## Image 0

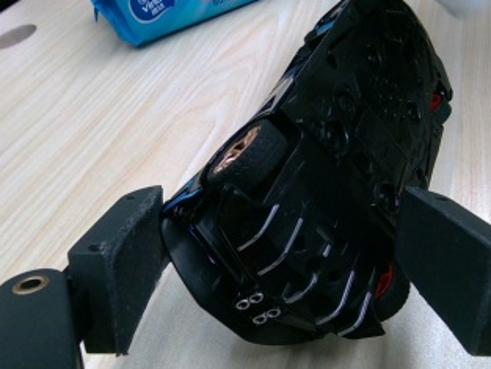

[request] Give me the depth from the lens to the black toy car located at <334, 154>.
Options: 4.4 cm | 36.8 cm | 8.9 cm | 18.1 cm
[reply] 8.9 cm
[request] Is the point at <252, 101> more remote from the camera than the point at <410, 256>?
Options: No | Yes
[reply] Yes
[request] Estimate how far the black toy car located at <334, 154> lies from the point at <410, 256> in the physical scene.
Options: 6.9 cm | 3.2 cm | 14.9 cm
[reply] 3.2 cm
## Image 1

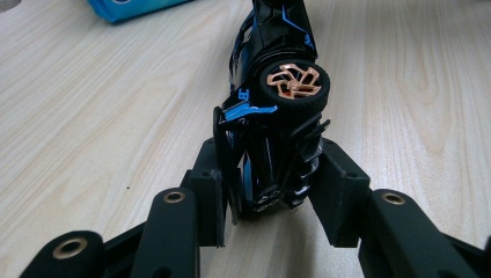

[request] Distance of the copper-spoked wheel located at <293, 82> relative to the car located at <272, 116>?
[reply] 1.0 cm
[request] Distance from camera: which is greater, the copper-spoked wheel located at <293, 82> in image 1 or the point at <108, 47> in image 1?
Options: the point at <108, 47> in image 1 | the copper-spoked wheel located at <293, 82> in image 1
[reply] the point at <108, 47> in image 1
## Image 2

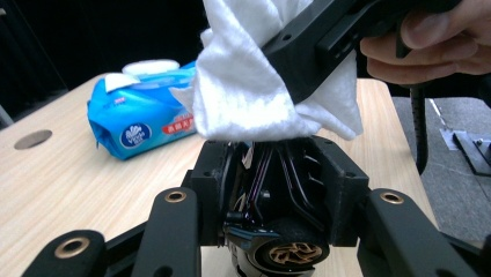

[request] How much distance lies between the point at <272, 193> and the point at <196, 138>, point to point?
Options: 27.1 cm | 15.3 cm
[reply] 27.1 cm
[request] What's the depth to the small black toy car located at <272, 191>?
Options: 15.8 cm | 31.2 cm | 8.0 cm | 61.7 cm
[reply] 8.0 cm
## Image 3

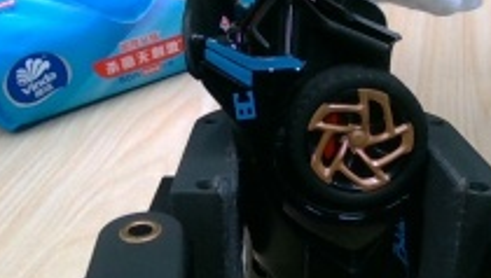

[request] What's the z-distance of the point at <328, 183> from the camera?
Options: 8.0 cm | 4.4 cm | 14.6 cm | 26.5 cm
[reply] 8.0 cm
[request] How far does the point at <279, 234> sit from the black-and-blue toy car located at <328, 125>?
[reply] 2.2 cm
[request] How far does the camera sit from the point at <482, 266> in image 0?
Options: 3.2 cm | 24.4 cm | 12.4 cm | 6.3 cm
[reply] 6.3 cm
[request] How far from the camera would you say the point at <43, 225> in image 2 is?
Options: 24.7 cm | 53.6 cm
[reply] 24.7 cm
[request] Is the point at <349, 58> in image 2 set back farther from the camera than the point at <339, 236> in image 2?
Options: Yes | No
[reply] Yes
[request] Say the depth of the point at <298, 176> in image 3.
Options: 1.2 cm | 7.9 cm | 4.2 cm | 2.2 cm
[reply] 7.9 cm
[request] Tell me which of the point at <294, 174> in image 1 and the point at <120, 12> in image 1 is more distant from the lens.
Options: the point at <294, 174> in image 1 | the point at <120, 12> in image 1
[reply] the point at <120, 12> in image 1
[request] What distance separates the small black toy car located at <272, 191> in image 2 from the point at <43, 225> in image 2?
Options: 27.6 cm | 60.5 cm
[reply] 27.6 cm
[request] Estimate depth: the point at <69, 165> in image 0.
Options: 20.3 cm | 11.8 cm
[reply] 20.3 cm
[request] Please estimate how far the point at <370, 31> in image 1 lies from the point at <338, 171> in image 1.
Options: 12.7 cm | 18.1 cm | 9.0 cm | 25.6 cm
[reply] 18.1 cm
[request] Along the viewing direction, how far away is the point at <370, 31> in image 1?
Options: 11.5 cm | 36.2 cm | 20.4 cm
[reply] 20.4 cm
